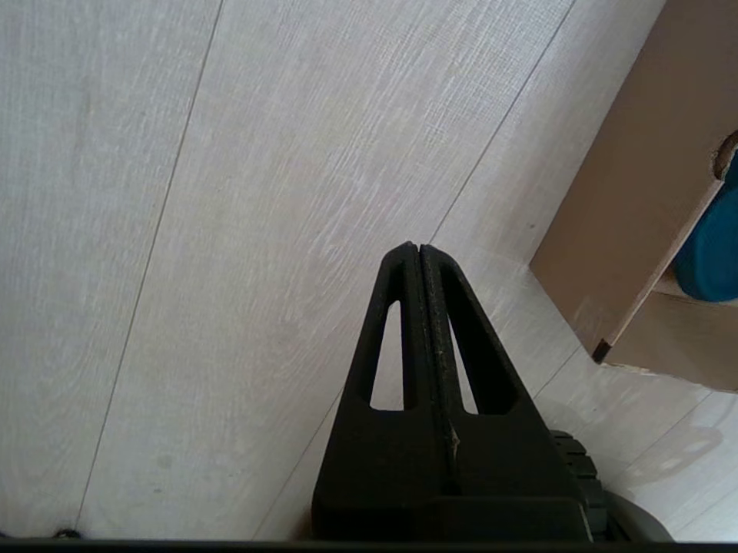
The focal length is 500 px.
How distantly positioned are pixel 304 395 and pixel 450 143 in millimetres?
245

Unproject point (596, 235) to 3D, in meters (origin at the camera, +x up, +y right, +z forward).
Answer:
(0.027, 0.149, 0.326)

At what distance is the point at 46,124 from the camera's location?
29.4cm

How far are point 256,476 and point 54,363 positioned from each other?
0.704ft

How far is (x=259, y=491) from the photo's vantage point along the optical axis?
505 mm

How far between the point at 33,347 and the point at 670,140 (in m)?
0.450

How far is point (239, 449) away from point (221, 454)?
0.70 inches

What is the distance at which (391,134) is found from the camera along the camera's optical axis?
323 millimetres

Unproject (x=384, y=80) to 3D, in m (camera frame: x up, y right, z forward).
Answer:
(0.119, 0.009, 0.305)

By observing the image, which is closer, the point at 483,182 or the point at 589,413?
the point at 483,182

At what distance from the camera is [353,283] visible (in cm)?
38.0

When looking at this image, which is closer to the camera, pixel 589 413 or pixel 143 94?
pixel 143 94

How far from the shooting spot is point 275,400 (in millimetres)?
435

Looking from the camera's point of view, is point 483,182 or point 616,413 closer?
point 483,182

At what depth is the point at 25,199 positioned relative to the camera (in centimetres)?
31.4

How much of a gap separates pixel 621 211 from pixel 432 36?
157 mm

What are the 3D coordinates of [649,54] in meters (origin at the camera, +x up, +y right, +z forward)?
(0.138, 0.175, 0.308)

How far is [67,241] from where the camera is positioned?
0.331m

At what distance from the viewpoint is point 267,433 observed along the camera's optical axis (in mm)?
458

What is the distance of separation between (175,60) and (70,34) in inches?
2.13

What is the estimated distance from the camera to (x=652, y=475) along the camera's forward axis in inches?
23.02
